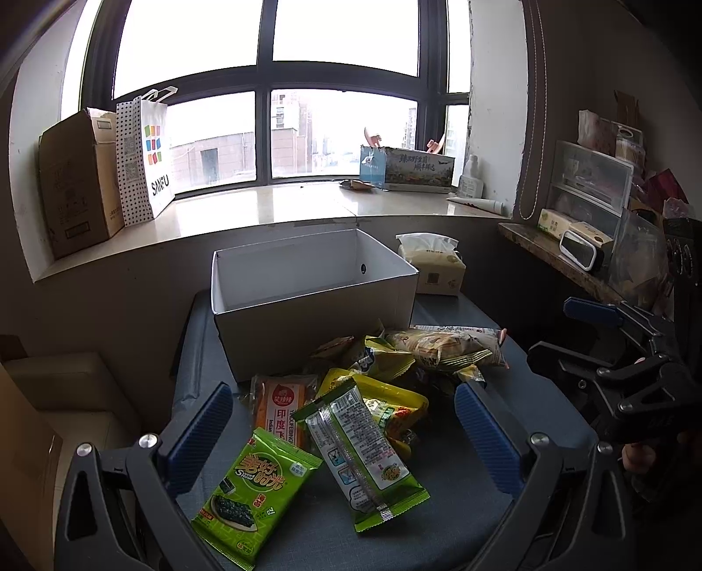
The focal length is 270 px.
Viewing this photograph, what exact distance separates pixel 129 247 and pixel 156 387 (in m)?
0.432

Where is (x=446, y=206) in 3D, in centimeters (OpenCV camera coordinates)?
(30.7, -30.0, 75.1)

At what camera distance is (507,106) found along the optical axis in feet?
1.930

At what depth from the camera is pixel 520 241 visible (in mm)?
645

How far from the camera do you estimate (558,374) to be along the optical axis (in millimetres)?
107

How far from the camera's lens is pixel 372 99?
2.984 feet

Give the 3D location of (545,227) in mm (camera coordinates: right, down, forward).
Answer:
(649, -251, 677)

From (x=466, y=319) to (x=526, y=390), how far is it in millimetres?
192

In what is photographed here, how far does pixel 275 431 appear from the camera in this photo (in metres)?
0.267

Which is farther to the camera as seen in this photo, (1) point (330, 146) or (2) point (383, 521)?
(1) point (330, 146)

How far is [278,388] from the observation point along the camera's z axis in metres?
0.305

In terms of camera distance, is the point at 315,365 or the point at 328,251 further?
the point at 328,251

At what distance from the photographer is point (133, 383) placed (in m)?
0.605

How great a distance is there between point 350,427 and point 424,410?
0.084 m

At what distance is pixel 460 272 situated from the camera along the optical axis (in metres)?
0.526

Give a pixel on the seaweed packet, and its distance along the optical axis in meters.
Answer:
[257,494], 0.205 meters

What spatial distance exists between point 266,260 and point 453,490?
46.8cm

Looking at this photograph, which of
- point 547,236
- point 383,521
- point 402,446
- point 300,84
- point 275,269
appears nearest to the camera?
point 383,521
